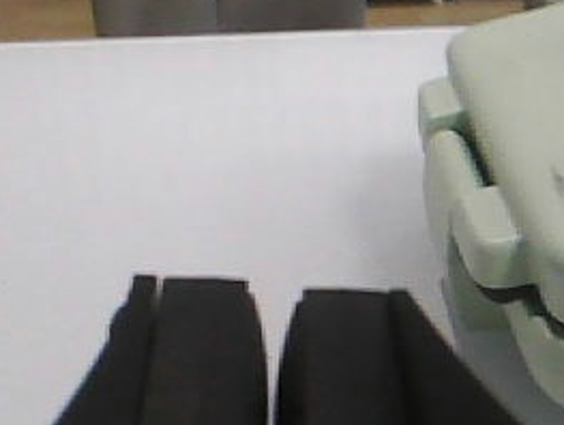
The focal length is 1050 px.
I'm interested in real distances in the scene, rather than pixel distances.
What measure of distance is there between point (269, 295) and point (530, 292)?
159mm

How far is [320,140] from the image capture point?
0.714m

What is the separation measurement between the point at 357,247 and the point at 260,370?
490 mm

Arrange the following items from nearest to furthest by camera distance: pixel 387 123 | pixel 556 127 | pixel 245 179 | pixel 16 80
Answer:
pixel 556 127 → pixel 245 179 → pixel 387 123 → pixel 16 80

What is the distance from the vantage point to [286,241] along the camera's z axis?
23.48 inches

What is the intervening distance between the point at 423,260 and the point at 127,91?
12.73 inches

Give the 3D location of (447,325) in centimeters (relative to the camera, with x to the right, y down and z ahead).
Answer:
(8.0, 5.4, 52.0)

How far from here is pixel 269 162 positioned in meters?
0.689

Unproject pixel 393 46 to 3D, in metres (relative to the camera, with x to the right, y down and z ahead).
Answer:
(0.094, -0.140, 0.879)

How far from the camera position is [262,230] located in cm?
60.7

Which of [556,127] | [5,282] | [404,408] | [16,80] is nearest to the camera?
[404,408]

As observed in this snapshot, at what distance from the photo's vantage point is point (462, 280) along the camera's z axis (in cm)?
48.3

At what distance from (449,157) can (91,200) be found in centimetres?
24.0

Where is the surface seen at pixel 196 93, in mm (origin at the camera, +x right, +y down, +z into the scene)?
(-65, -91, 796)

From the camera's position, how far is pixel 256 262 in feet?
1.890

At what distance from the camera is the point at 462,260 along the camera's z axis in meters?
0.474

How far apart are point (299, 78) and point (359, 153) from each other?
14.5 centimetres

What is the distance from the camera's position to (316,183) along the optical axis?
0.659 metres

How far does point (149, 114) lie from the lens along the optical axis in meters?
0.760

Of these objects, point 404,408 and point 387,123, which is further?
point 387,123

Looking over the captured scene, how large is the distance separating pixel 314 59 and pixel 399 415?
77.7 cm

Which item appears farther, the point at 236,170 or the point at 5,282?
the point at 236,170
